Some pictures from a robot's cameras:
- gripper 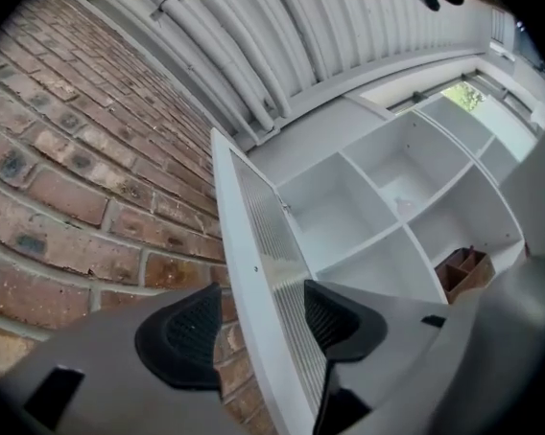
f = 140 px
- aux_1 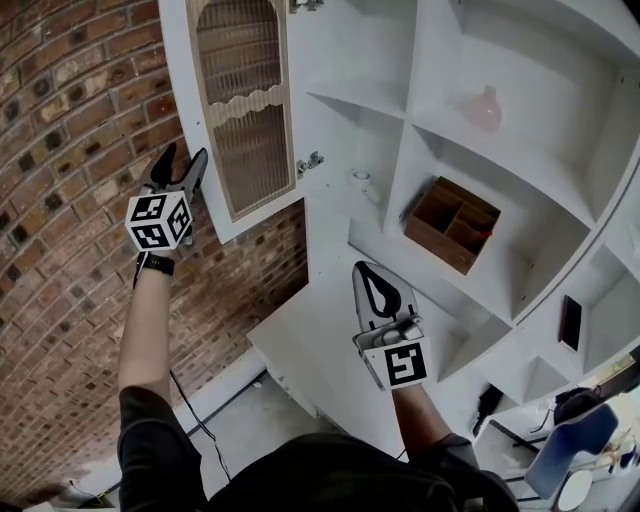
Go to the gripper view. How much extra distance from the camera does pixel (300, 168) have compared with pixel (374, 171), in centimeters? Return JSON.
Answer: {"result_cm": 33.9}
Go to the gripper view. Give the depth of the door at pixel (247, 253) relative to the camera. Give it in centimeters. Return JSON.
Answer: {"result_cm": 15.7}
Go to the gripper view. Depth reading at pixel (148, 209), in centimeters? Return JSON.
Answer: {"result_cm": 18.3}
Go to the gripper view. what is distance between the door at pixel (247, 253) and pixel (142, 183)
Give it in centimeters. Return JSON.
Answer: {"result_cm": 21.7}
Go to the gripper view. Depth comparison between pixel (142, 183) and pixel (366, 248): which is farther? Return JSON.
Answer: {"result": "pixel (366, 248)"}
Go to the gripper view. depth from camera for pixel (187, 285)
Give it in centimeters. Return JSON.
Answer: {"result_cm": 18.8}
